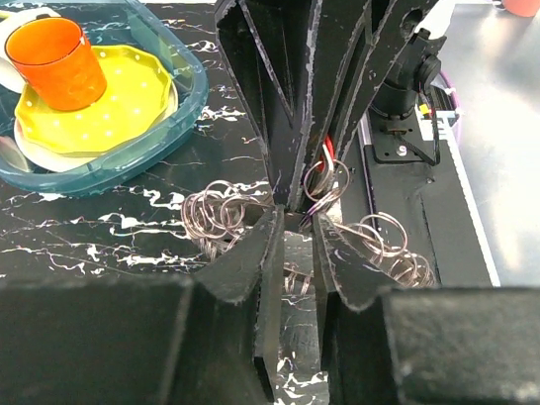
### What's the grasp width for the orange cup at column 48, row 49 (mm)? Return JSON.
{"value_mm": 86}

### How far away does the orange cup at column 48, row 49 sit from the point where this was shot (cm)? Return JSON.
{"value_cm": 48.4}

